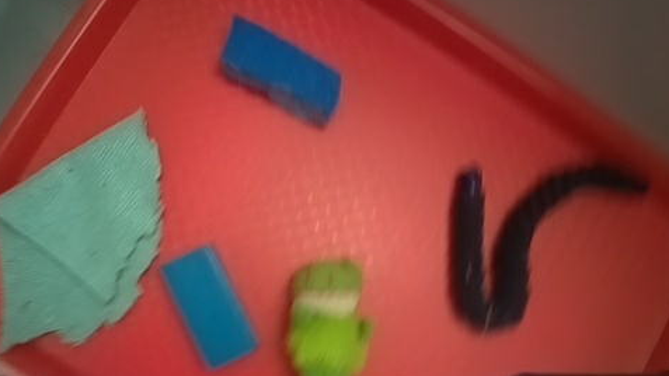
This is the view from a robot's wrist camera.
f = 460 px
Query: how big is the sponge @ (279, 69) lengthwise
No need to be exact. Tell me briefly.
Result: At its longest, the sponge @ (279, 69) measures roughly 78mm.
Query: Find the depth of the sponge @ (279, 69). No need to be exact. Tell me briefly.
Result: The picture puts the sponge @ (279, 69) at a depth of 280mm.
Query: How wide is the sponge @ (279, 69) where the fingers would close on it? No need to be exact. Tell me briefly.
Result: Edge to edge, the sponge @ (279, 69) spans 36mm.
